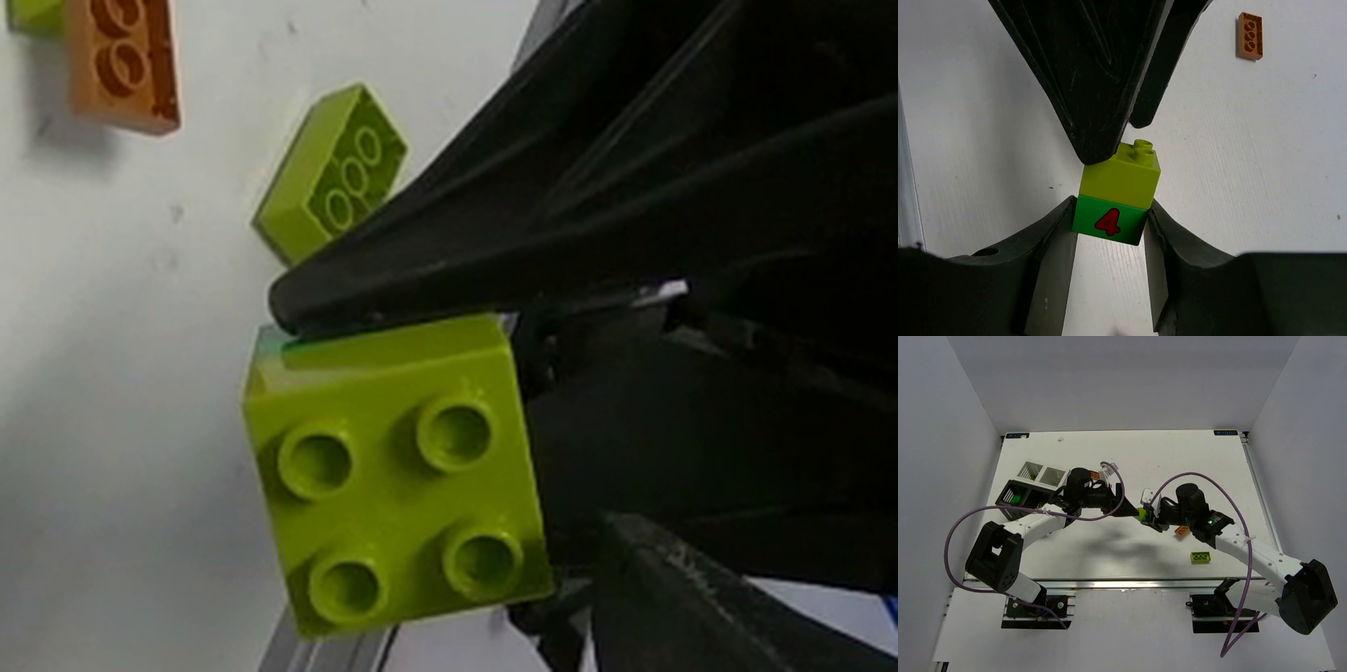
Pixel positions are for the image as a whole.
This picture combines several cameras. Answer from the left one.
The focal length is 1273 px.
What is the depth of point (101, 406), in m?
0.356
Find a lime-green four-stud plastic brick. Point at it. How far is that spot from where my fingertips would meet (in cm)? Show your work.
Where the fingertips would meet: pixel (240, 539), depth ≈ 14.9 cm
Lime-green four-stud plastic brick: pixel (392, 469), depth ≈ 14.8 cm
Ahead = object depth - fingertip depth = 14.8 - 14.9 = -0.1 cm
Right of the fingertips ≈ 1.8 cm
Down from the fingertips ≈ -0.8 cm
Total distance = √(ahead² + right² + down²) = √((-0.1)² + 1.8² + (-0.8)²) = 2.0 cm
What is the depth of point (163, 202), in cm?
38.6
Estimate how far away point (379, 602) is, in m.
0.150
